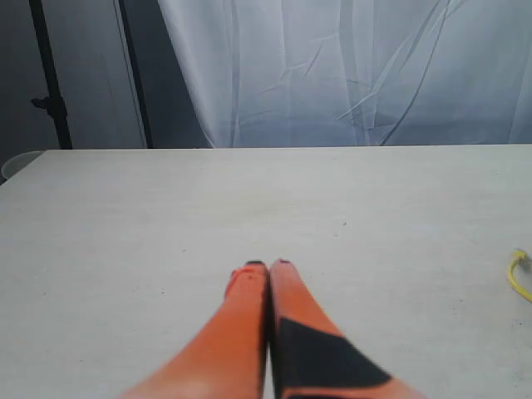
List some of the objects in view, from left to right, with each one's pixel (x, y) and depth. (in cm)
- grey round container: [14, 165], 86.1 cm
- black metal pole: [54, 104], 72.3 cm
- black metal pole: [134, 63], 96.0 cm
- white plastic curtain: [256, 72], 71.7 cm
- yellow curved object: [519, 257], 42.2 cm

